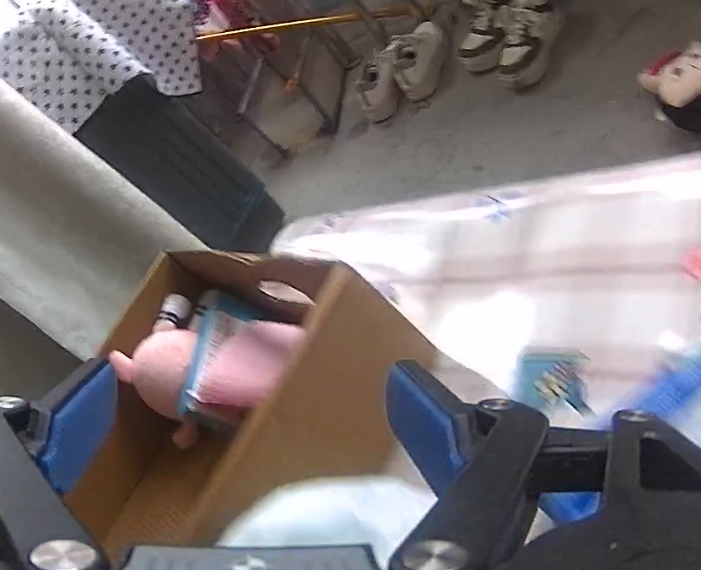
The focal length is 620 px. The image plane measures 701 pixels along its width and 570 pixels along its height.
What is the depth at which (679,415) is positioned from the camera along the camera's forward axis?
28.4cm

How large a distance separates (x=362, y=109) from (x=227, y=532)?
4.447 ft

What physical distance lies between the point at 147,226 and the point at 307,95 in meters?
0.77

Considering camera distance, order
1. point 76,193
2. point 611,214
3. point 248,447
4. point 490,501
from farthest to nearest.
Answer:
point 76,193 → point 611,214 → point 248,447 → point 490,501

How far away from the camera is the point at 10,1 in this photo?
5.019ft

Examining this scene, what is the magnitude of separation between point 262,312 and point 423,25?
1218mm

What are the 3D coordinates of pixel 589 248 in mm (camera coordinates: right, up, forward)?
(176, 24, 441)

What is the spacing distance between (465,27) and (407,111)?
0.850 feet

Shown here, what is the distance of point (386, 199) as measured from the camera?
1376 mm

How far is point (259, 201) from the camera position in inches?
57.15

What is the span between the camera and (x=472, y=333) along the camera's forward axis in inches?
18.57

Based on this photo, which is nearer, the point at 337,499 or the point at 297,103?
the point at 337,499

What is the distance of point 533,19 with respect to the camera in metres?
1.23

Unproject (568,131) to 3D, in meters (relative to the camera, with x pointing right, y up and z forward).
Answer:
(0.426, 0.284, 1.141)

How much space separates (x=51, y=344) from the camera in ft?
3.21

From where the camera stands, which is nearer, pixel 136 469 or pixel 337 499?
pixel 337 499

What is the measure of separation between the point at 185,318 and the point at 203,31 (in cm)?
135.6

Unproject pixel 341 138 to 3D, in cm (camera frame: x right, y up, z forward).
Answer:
(-2.0, 38.6, 164.8)

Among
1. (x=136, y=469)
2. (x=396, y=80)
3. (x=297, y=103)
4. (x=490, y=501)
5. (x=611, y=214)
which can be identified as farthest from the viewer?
(x=297, y=103)

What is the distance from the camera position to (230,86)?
1.77m

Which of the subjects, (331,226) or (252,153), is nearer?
(331,226)

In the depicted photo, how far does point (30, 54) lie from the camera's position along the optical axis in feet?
3.42

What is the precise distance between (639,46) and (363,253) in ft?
2.91
